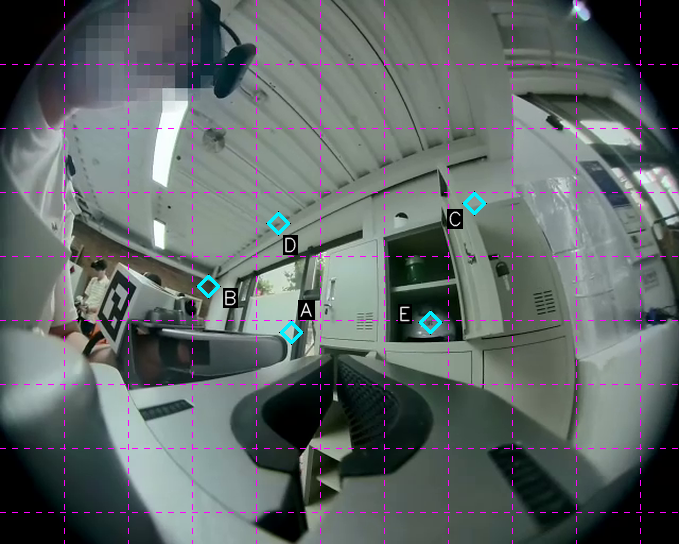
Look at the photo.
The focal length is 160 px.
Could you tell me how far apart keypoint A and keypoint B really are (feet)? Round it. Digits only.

12

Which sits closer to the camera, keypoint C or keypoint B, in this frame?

keypoint C

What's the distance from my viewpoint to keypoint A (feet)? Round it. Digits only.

6

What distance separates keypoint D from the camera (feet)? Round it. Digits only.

7

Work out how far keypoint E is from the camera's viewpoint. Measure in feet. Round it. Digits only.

2

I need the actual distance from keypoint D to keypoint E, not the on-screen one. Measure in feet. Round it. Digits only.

8

